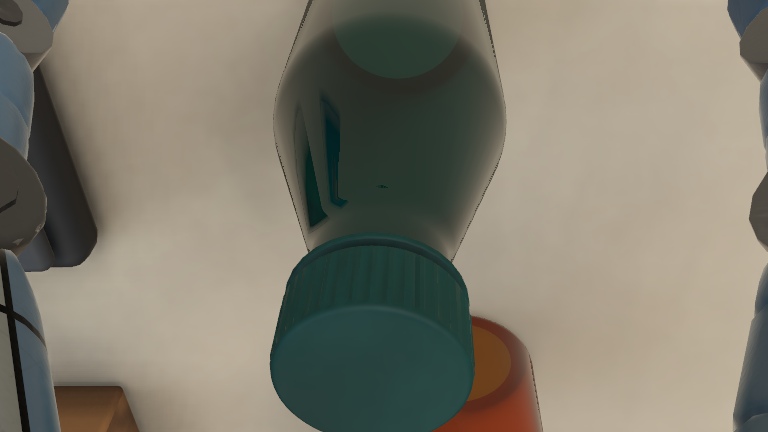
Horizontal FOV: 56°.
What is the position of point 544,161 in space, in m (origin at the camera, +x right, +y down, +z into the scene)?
(0.062, -0.021, 0.280)

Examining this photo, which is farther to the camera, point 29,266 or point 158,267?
point 158,267

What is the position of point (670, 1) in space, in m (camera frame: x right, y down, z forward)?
(0.095, -0.071, 0.242)

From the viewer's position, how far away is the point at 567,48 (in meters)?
0.25

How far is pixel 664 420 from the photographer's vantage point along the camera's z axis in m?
0.37

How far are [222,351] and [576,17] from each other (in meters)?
0.22

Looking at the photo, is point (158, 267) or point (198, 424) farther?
point (198, 424)

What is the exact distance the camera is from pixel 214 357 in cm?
35.3

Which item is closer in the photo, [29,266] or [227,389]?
[29,266]

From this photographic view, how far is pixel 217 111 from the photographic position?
0.896 ft

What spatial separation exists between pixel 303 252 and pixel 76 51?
118 mm

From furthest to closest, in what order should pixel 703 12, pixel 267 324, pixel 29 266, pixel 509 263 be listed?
pixel 267 324
pixel 509 263
pixel 29 266
pixel 703 12

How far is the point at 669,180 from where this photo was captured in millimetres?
283

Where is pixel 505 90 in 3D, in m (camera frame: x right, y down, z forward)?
(0.044, -0.045, 0.263)

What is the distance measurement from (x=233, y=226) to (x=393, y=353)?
0.658 ft

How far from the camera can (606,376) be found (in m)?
0.35

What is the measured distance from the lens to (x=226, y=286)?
12.81 inches

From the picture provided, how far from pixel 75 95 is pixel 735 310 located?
0.29 m

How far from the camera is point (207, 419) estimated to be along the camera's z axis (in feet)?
1.25

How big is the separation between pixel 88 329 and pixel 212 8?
17.7cm

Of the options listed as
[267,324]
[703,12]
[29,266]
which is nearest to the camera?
[703,12]

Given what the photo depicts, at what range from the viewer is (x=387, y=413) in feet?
0.41

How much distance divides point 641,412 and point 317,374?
0.952 ft
